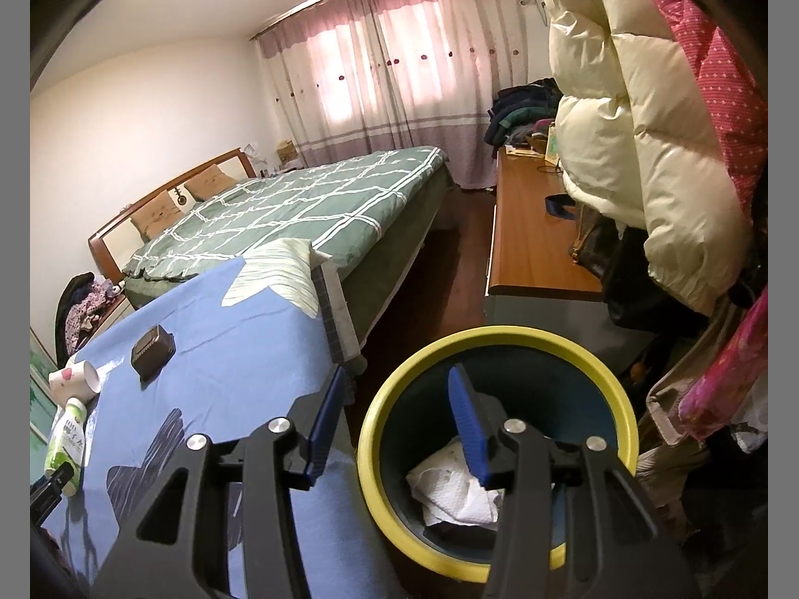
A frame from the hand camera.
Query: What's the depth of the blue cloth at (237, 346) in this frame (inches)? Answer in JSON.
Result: {"result_in": 9.7}
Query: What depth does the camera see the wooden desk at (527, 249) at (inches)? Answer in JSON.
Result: {"result_in": 23.4}
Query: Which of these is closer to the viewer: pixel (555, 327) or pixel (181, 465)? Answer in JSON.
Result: {"result": "pixel (181, 465)"}
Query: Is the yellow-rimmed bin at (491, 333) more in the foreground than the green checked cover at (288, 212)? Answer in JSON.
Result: {"result": true}
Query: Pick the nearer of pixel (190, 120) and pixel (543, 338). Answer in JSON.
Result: {"result": "pixel (543, 338)"}
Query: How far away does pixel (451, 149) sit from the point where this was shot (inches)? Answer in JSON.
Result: {"result_in": 94.7}
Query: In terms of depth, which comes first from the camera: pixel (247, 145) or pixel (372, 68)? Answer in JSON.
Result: {"result": "pixel (372, 68)"}
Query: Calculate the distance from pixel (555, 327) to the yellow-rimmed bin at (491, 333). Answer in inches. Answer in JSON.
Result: {"result_in": 13.3}
